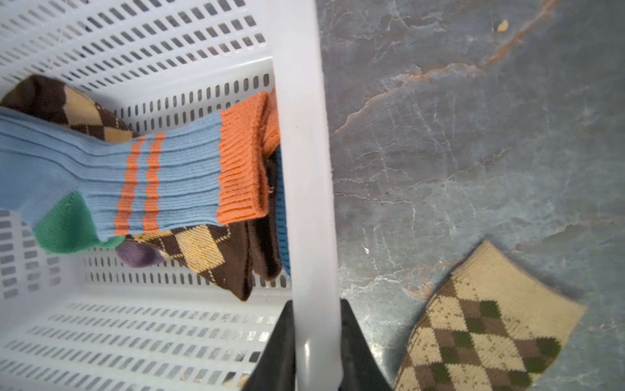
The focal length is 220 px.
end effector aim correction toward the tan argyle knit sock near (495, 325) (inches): right 4.9; down 2.2
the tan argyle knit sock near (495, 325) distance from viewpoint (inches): 5.9
